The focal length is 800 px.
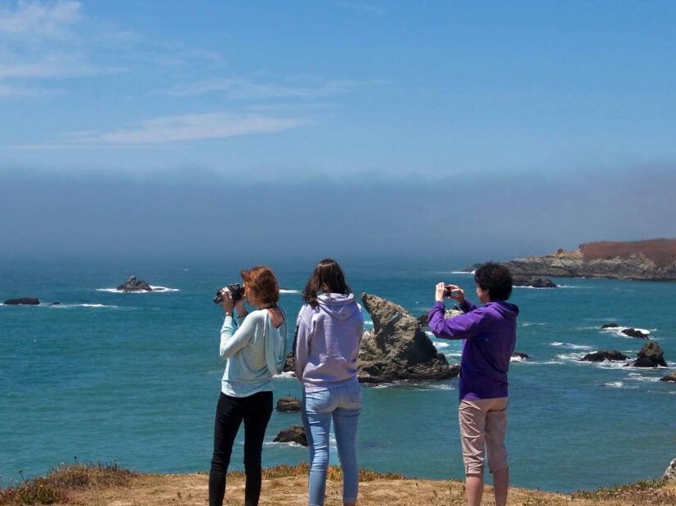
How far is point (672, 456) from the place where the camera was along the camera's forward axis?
31.7 metres

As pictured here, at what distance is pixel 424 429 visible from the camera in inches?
1495

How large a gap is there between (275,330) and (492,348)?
1952 millimetres

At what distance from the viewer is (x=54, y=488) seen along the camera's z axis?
1062 centimetres

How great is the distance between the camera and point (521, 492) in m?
10.5

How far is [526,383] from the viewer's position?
50138 mm

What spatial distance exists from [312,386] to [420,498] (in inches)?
146

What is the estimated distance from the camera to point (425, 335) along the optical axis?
5622 centimetres

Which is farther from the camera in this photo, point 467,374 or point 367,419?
point 367,419

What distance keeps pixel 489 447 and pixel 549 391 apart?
42256mm

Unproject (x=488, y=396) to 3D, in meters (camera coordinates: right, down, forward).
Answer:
(1.36, 1.30, 7.20)

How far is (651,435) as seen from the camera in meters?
36.0

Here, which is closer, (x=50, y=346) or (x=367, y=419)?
(x=367, y=419)

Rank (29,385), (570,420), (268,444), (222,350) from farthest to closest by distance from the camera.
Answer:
(29,385) > (570,420) > (268,444) > (222,350)

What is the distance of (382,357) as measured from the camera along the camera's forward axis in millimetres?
54603

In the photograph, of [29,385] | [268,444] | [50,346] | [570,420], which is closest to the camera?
[268,444]

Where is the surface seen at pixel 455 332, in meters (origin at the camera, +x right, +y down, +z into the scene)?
(1.05, 0.71, 7.11)

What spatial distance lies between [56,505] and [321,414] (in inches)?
182

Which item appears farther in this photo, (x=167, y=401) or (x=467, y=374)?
(x=167, y=401)

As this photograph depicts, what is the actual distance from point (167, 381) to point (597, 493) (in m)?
43.8

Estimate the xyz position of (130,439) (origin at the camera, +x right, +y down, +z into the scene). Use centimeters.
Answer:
(-935, 842, 3592)

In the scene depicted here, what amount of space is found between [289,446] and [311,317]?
27.0m

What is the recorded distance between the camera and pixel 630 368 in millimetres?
55861
